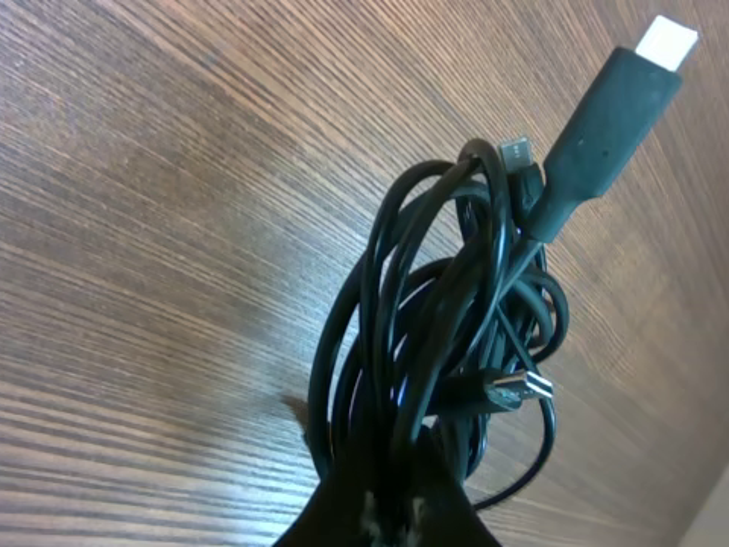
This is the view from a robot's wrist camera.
Prompt: Guess how far the surface at (17, 25) is from the lens. (Unit: cm)
Response: 14.5

Prompt: How far off is the surface at (720, 195) from whoever took this picture (cm)?
Response: 38.8

Prompt: In terms of distance to the camera, which is greater: the surface at (539, 139) or the surface at (50, 290)?
Response: surface at (539, 139)

Prompt: The surface at (132, 236): less than 8 centimetres from camera? Yes or no?
Response: no

Prompt: Between the surface at (574, 66) and the surface at (596, 524), what's closest to the camera?
Response: surface at (574, 66)

